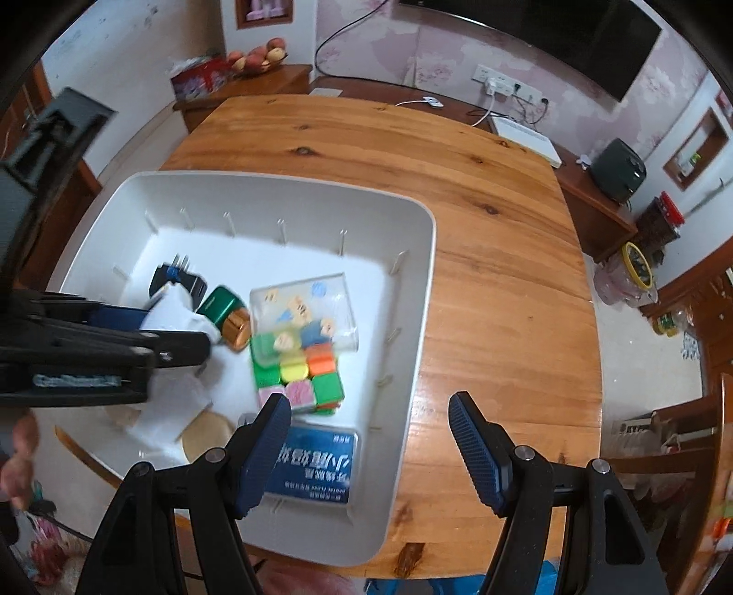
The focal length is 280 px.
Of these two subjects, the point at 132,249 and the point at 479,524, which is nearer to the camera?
the point at 479,524

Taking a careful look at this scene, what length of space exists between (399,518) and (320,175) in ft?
1.201

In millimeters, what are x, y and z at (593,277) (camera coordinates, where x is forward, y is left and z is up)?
(1174, -1213, 252)

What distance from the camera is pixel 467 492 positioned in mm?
202

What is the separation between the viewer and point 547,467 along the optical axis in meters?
0.065

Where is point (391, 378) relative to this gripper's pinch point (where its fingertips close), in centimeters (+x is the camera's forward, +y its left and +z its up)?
(6.4, -1.3, -0.2)

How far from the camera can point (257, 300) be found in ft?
0.514

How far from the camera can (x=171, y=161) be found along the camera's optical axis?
297mm

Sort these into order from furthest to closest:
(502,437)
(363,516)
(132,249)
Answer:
(132,249) → (363,516) → (502,437)

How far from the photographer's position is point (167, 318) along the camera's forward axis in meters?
0.146

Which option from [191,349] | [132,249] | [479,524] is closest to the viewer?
[191,349]

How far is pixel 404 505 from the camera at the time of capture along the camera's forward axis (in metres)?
0.195

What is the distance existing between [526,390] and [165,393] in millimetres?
318

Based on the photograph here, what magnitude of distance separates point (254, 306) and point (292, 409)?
2.58 inches

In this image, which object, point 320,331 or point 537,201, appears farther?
point 537,201

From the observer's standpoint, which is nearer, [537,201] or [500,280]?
[500,280]

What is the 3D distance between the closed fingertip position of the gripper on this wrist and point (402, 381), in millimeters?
40

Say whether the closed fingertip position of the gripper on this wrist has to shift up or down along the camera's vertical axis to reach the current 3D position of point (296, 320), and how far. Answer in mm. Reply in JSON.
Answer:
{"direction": "up", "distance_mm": 38}

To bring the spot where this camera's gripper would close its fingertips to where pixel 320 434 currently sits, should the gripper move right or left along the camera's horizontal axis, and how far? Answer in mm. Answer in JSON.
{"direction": "left", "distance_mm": 35}

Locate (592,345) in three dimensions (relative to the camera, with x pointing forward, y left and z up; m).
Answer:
(0.269, -0.271, -0.027)

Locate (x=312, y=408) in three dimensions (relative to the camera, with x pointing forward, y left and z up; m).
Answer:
(0.173, 0.038, -0.055)

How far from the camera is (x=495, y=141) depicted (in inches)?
15.41

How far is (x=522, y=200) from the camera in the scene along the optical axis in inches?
13.30

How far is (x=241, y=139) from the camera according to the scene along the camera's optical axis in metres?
0.321

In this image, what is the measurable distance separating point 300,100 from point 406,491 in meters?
0.577

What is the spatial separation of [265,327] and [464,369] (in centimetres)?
17.3

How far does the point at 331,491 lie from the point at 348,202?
20.9 cm
